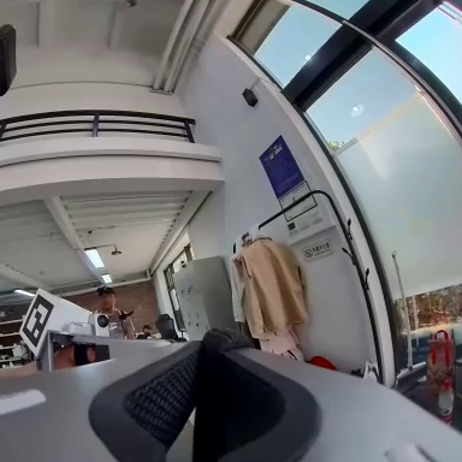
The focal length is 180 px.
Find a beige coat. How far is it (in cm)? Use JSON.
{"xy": [270, 273], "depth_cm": 137.1}
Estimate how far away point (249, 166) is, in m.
1.745
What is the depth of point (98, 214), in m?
2.424
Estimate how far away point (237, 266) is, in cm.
141.1
